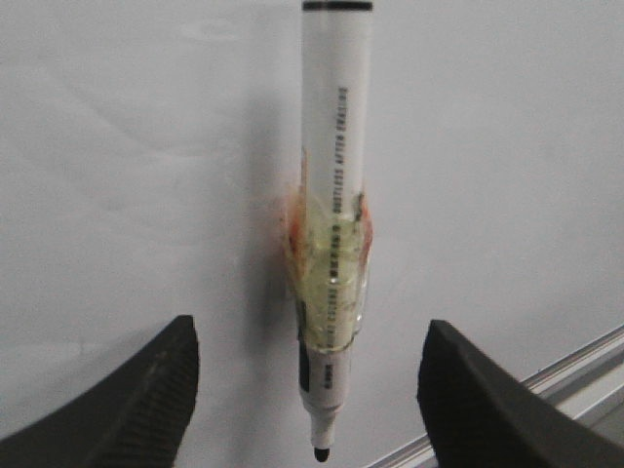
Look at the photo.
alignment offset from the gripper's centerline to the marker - right 0.4 cm and up 3.0 cm
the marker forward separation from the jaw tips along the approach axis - 1.0 cm
